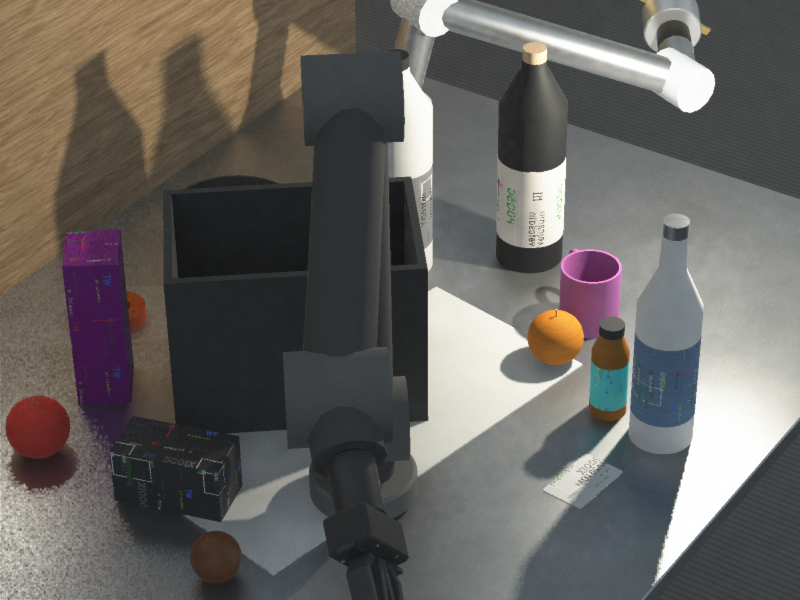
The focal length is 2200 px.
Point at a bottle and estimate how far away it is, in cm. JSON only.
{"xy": [667, 349], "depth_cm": 249.5}
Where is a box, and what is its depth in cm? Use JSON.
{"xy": [98, 316], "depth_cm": 259.7}
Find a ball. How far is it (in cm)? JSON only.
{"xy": [215, 556], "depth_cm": 237.1}
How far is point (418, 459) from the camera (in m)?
2.57
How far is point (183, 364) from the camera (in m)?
2.56
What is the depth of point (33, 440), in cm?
254.5
